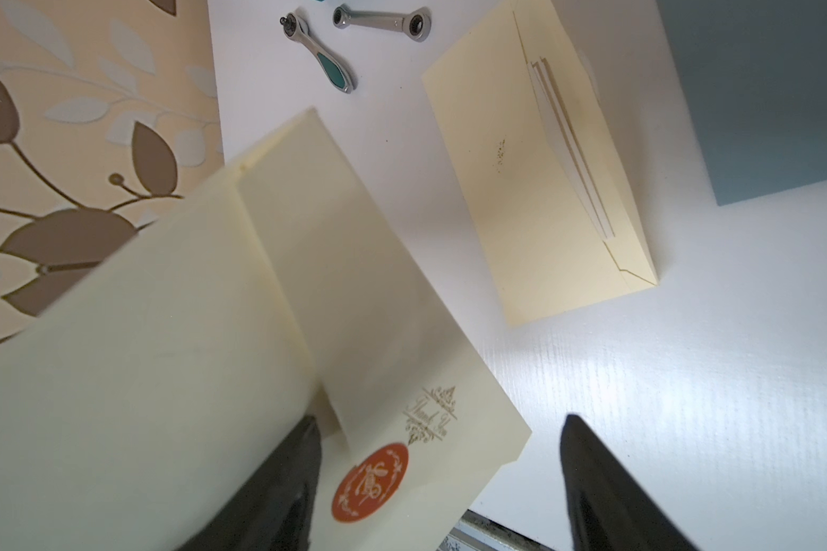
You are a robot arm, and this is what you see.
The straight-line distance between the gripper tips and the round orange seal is 3.3 cm.
